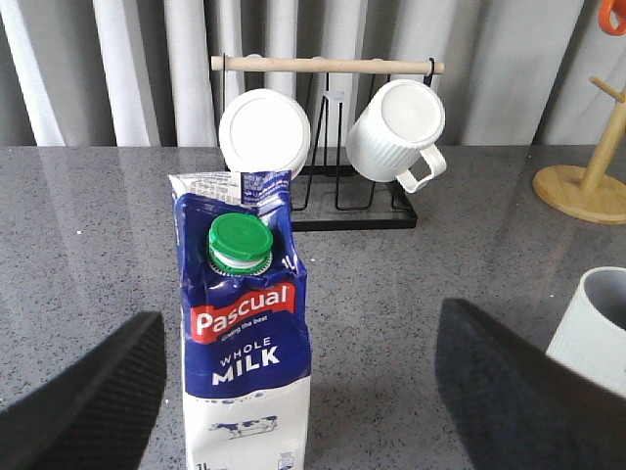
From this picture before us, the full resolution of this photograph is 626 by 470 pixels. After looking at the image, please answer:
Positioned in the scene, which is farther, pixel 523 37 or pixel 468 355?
pixel 523 37

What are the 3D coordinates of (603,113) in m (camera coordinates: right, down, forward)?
(0.450, -0.156, 0.751)

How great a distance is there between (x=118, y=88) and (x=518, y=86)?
56.3 cm

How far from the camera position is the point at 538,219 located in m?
0.602

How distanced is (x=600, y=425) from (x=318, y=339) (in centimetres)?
36.9

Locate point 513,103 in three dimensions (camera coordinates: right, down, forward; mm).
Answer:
(301, -166, 729)

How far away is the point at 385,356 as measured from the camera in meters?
0.414

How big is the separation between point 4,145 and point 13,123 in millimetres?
33

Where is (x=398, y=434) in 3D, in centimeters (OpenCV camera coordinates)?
(6.3, 16.3, 35.7)

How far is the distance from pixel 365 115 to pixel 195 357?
0.329m

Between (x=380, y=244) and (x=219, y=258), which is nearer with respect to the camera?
(x=219, y=258)

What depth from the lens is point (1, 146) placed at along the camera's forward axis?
65.7 centimetres

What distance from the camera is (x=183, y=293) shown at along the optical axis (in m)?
0.216

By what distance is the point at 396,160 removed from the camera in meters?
0.491

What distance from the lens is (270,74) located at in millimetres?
650

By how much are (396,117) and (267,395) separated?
0.300 m

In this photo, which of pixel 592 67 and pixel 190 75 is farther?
pixel 592 67

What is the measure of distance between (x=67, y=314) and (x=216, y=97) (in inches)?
13.91

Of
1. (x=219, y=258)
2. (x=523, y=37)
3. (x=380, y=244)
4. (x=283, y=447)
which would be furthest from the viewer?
(x=523, y=37)

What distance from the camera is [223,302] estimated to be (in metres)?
0.220

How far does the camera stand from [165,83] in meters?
0.667

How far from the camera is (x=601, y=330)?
32.3 centimetres

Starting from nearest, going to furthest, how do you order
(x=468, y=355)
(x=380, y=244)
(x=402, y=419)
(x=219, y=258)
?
(x=468, y=355) → (x=219, y=258) → (x=402, y=419) → (x=380, y=244)
